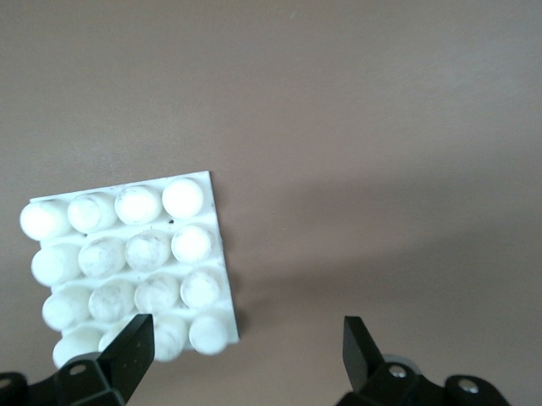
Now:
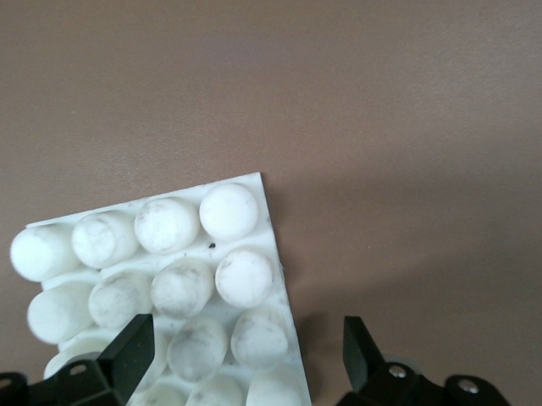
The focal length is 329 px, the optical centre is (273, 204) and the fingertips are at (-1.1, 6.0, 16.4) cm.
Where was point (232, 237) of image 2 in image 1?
[185, 216]
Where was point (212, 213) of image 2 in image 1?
[172, 198]
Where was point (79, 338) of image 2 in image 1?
[69, 284]
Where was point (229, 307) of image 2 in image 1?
[180, 265]
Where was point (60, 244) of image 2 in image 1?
[59, 214]
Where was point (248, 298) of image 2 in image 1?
[193, 259]
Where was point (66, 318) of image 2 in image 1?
[60, 268]
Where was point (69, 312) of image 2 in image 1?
[63, 263]
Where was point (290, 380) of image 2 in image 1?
[222, 318]
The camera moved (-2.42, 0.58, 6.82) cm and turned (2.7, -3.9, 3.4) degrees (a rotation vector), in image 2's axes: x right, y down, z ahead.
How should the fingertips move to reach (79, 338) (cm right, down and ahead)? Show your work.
Same point in image 1: (69, 284)
Lens distortion: small
Without the rotation = (69, 284) rotated by (-2.7, 3.9, -3.4) degrees = (102, 308)
Parallax in y = 308 - 338 = -30 px
Pixels from centre = 308 - 204 = 104 px
Depth = (focal length * move down - pixels from centre * move ahead) / parallax = (329 * 0.58 - 104 * 6.82) / (-30) = (190.82 - 709.28) / (-30) = -518.46 / (-30) = 17.3 cm
Right of the camera ≈ -10.3 cm
Down from the camera ≈ 7.2 cm
From the fingertips = (right, down, depth) - fingertips = (-10.3, 7.2, 17.3) - (-1.1, 6.0, 16.4) = (-9.2, 1.2, 0.9) cm
If I closed now, would that point be between the fingertips? no
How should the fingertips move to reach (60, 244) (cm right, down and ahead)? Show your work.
Same point in image 1: (59, 214)
Lens distortion: small
Without the rotation = (59, 214) rotated by (-2.7, 3.9, -3.4) degrees = (90, 240)
Parallax in x = 90 - 60 = 30 px
Pixels from centre = 90 - 273 = -183 px
Depth = (focal length * move right - pixels from centre * move ahead) / parallax = (329 * (-2.42) - (-183) * 6.82) / 30 = (-796.18 - (-1248.06)) / 30 = 451.88 / 30 = 15.1 cm
Right of the camera = (x - centre x) * depth / focal length = (60 - 273) * 15.1 / 329 = -9.8 cm
Down from the camera = (y - centre y) * depth / focal length = (244 - 204) * 15.1 / 329 = 1.8 cm
From the fingertips = (right, down, depth) - fingertips = (-9.8, 1.8, 15.1) - (-1.1, 6.0, 16.4) = (-8.7, -4.2, -1.3) cm
If I closed now, would that point be between the fingertips? no
